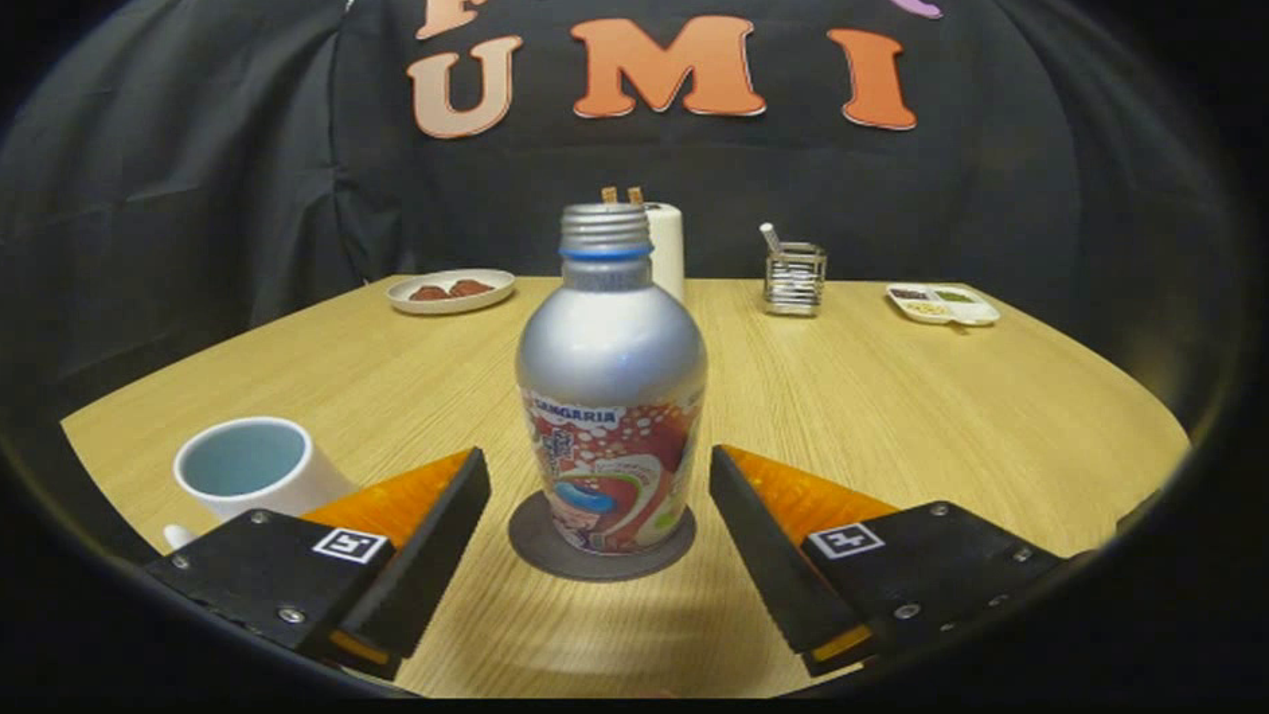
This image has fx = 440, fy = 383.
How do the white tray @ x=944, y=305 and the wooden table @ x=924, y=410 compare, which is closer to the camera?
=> The wooden table.
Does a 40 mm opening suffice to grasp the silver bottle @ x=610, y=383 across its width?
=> No.
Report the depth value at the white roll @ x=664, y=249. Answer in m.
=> 0.548 m.
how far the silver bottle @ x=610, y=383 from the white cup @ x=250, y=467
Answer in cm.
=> 21.3 cm.
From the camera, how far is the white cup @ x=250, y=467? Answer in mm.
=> 176 mm.
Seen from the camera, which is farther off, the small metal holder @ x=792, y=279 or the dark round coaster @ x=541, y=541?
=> The small metal holder.
